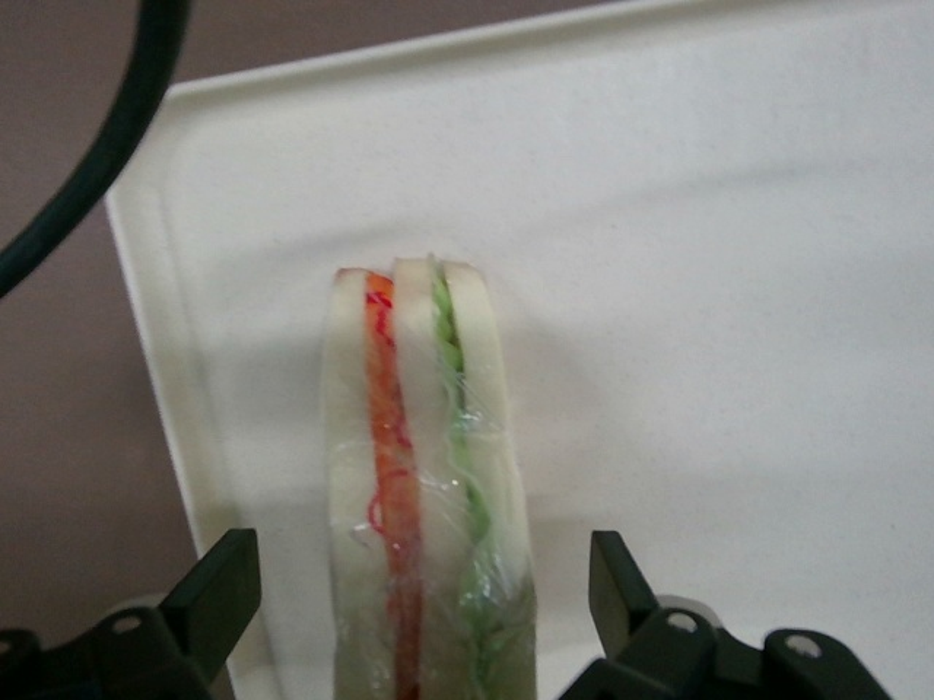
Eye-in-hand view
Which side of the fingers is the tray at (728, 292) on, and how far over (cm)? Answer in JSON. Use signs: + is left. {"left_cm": -9.5}
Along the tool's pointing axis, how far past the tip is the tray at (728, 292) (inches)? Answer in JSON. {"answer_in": 1.2}
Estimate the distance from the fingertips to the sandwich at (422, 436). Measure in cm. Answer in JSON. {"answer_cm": 4.0}
